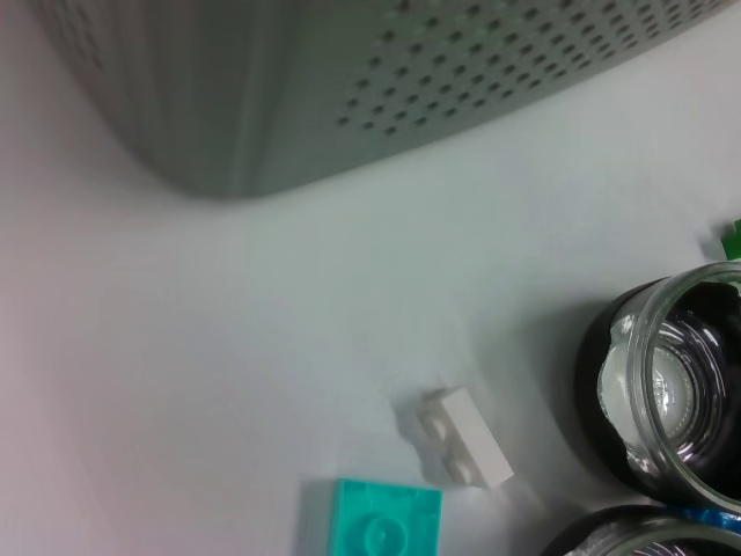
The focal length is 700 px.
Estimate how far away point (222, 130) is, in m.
0.169
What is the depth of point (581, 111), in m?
0.271
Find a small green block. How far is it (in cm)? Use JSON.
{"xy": [382, 520], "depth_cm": 21.2}
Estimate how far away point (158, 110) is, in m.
0.169
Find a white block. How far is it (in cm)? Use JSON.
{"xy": [454, 423], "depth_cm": 21.7}
